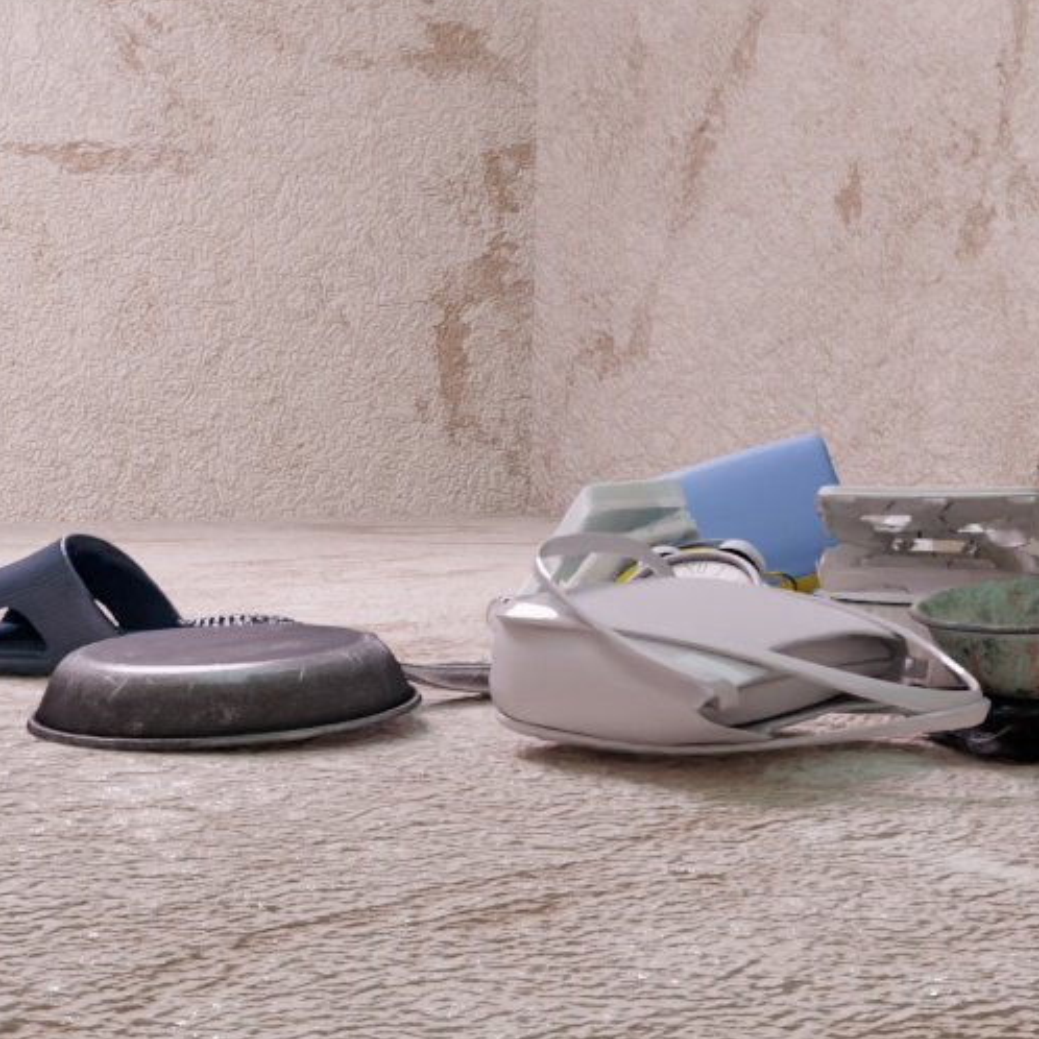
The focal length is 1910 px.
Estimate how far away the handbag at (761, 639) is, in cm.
89.0
